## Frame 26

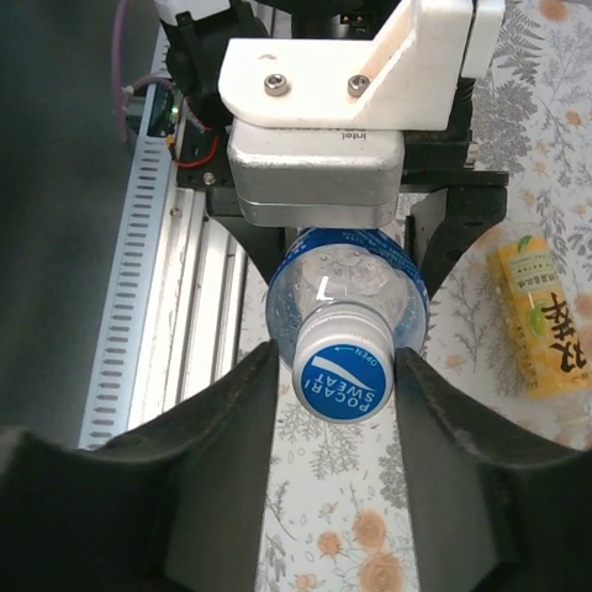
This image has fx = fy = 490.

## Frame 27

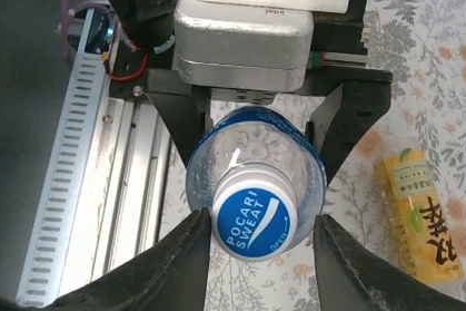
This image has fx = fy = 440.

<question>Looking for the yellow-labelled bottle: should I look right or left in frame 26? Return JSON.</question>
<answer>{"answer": "right"}</answer>
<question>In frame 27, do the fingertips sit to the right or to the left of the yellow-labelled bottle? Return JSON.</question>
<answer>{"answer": "left"}</answer>
